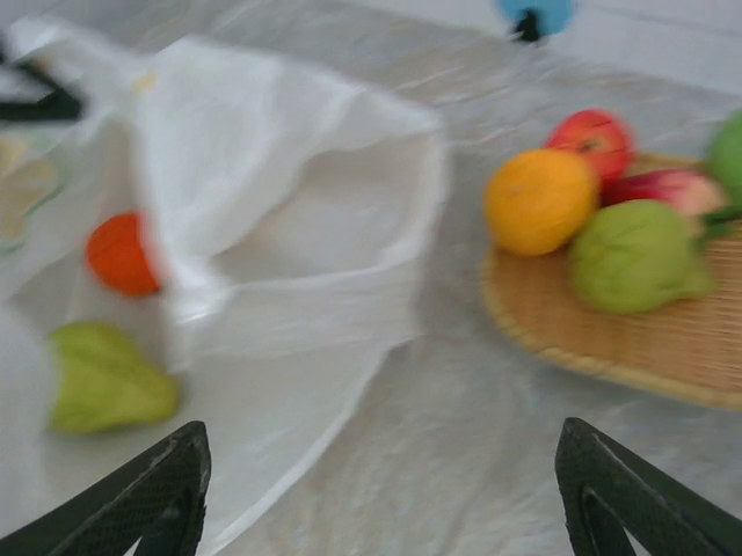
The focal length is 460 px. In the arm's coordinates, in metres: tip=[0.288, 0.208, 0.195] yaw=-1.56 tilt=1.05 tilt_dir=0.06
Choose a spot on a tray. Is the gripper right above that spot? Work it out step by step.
Tray: at (649, 336)
Where the gripper would land: (414, 529)
Gap right in the picture ≈ 0.153 m
Gap up in the picture ≈ 0.104 m
Picture right, in the arm's axes = (cos(yaw), sin(yaw)) = (cos(-1.56), sin(-1.56)) = (0.011, -1.000)
Picture up, in the arm's axes = (-sin(yaw), cos(yaw)) = (1.000, 0.011)
Move = gap right × picture right + gap up × picture up = 0.153 × (0.011, -1.000) + 0.104 × (1.000, 0.011) = (0.106, -0.152) m
New position = tip + move = (0.288, 0.208) + (0.106, -0.152) = (0.394, 0.056) m
Distance to move = √(0.106² + (-0.152)²) = 0.185 m
Lined up (within 0.02 m)? 0.185 ≥ 0.02, so no
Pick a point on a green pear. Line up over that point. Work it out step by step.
Green pear: at (110, 375)
Where the gripper would land: (414, 529)
Gap right in the picture ≈ -0.178 m
Gap up in the picture ≈ 0.079 m
Picture right, in the arm's axes = (cos(yaw), sin(yaw)) = (cos(-1.56), sin(-1.56)) = (0.011, -1.000)
Picture up, in the arm's axes = (-sin(yaw), cos(yaw)) = (1.000, 0.011)
Move = gap right × picture right + gap up × picture up = -0.178 × (0.011, -1.000) + 0.079 × (1.000, 0.011) = (0.077, 0.179) m
New position = tip + move = (0.288, 0.208) + (0.077, 0.179) = (0.365, 0.387) m
Distance to move = √(0.077² + 0.179²) = 0.195 m
Lined up before moving (within 0.02 m)? 0.195 ≥ 0.02, so no
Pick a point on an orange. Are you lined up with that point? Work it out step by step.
Orange: at (122, 254)
Where the gripper would land: (414, 529)
Gap right in the picture ≈ -0.197 m
Gap up in the picture ≈ 0.168 m
Picture right, in the arm's axes = (cos(yaw), sin(yaw)) = (cos(-1.56), sin(-1.56)) = (0.011, -1.000)
Picture up, in the arm's axes = (-sin(yaw), cos(yaw)) = (1.000, 0.011)
Move = gap right × picture right + gap up × picture up = -0.197 × (0.011, -1.000) + 0.168 × (1.000, 0.011) = (0.166, 0.199) m
New position = tip + move = (0.288, 0.208) + (0.166, 0.199) = (0.454, 0.407) m
Distance to move = √(0.166² + 0.199²) = 0.259 m
Lined up (within 0.02 m)? 0.259 ≥ 0.02, so no
